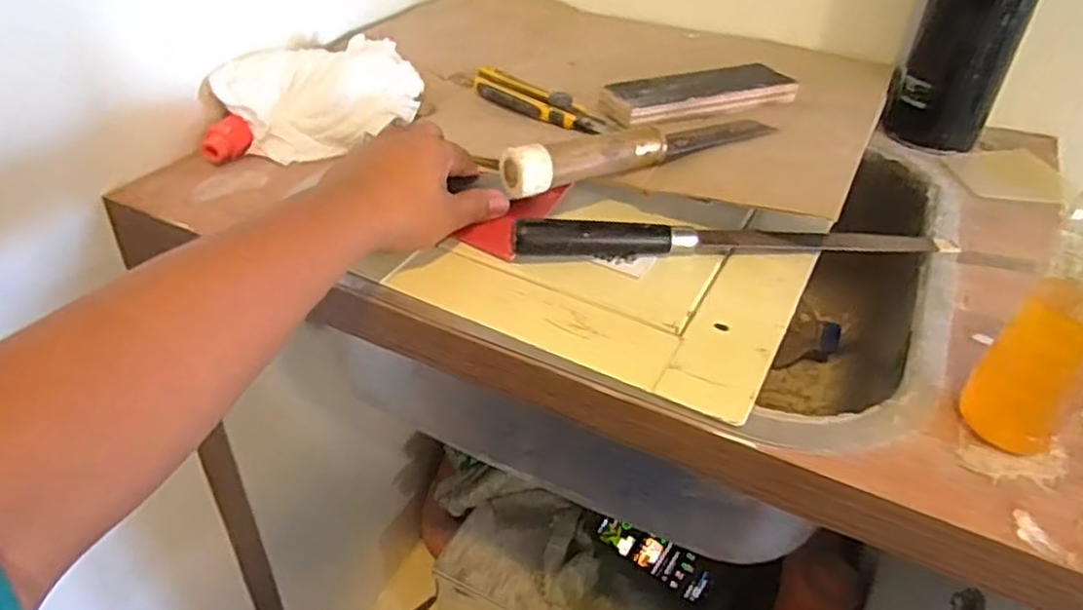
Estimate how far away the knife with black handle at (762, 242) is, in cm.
50.5
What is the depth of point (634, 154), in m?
0.53
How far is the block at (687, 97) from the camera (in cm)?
63.6
